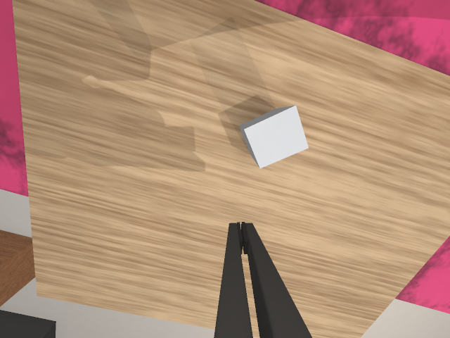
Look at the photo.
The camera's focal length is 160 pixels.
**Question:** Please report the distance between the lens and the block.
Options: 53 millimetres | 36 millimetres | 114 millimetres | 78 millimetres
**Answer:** 114 millimetres

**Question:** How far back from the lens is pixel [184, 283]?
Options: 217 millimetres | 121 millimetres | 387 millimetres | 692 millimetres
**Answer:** 217 millimetres

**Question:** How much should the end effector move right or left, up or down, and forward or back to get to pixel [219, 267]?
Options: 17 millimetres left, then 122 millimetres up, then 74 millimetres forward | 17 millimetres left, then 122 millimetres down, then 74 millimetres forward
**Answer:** 17 millimetres left, then 122 millimetres down, then 74 millimetres forward

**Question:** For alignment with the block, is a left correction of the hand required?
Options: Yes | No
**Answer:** No

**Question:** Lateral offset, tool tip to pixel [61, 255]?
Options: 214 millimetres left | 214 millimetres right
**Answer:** 214 millimetres left

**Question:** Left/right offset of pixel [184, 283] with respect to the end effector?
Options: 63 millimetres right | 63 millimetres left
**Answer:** 63 millimetres left

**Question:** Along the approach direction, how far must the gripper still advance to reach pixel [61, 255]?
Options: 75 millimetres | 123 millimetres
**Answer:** 75 millimetres

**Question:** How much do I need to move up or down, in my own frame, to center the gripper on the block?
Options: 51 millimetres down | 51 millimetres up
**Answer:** 51 millimetres up

